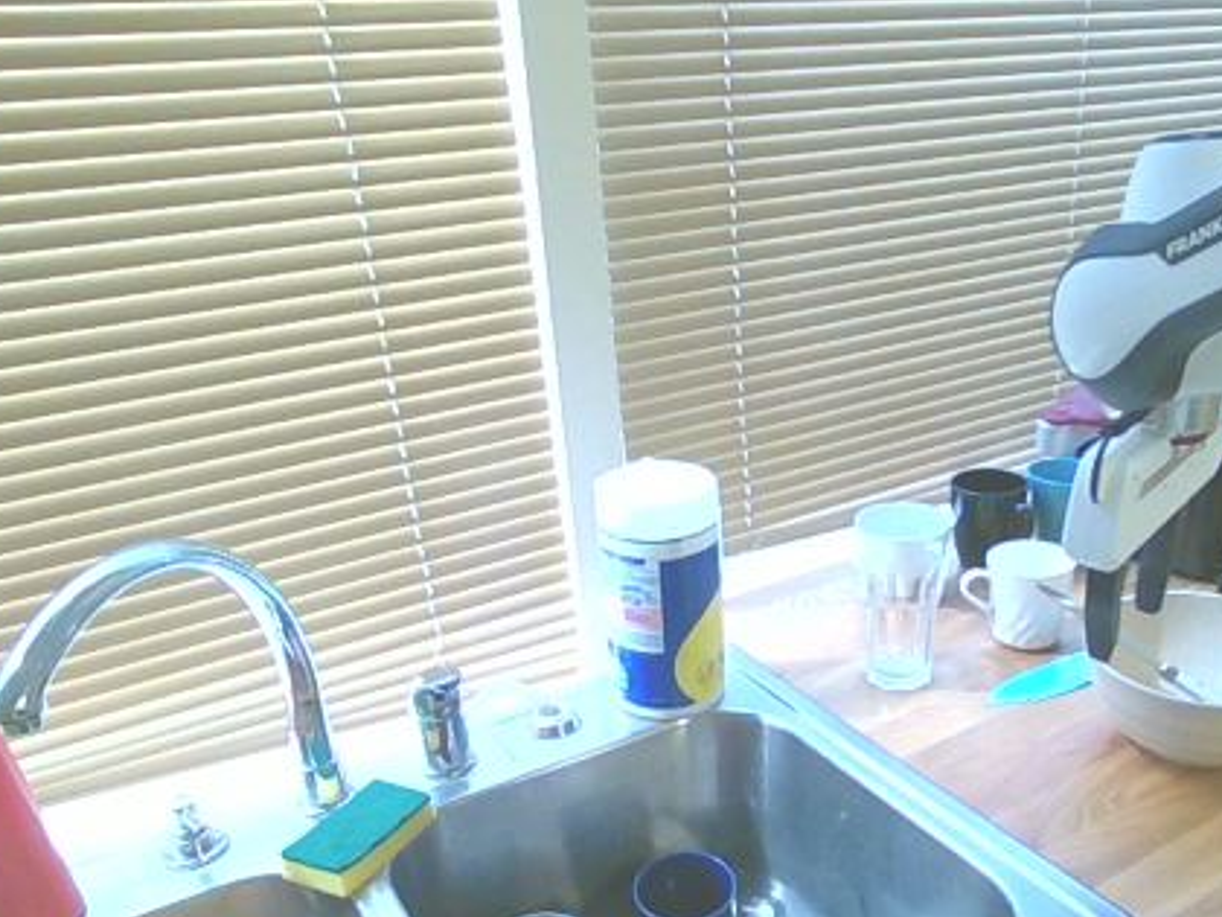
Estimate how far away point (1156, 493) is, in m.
0.751
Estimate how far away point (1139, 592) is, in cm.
86.7
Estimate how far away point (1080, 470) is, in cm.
71.4
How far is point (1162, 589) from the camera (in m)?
0.854
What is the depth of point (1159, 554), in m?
0.845
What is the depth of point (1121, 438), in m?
0.714
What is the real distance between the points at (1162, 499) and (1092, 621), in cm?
9.6
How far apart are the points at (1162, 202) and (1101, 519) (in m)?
0.189
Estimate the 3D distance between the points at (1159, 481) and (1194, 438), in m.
0.035
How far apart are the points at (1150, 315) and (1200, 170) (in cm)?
14.5
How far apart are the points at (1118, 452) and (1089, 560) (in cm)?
7.0
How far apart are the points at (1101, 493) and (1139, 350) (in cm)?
14.4
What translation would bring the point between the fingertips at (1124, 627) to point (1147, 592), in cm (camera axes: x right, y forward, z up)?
2.5, 2.1, 2.5
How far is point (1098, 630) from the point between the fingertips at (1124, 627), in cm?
5.7
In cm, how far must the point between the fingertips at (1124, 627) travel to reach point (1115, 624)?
6.0
